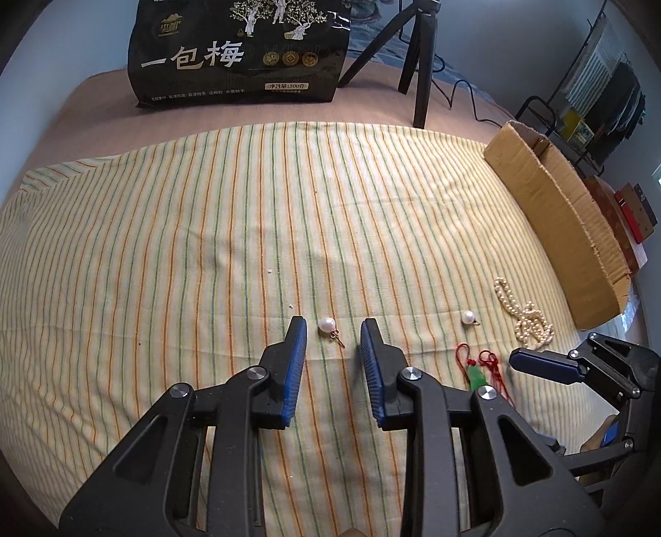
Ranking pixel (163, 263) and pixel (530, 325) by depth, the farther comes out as pixel (530, 325).
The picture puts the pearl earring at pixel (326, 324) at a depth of 13.0 cm.
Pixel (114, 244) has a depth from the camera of 12.1 cm.
